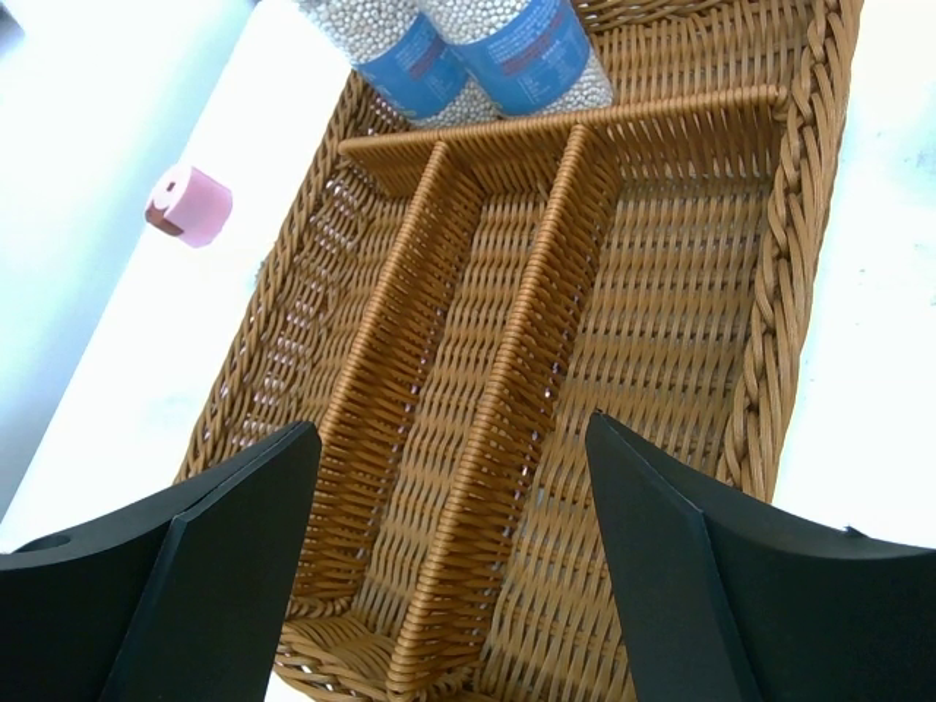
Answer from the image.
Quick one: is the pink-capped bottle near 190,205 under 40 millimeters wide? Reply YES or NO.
NO

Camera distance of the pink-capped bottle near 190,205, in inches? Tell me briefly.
The distance between the lens and the pink-capped bottle near 190,205 is 14.2 inches.

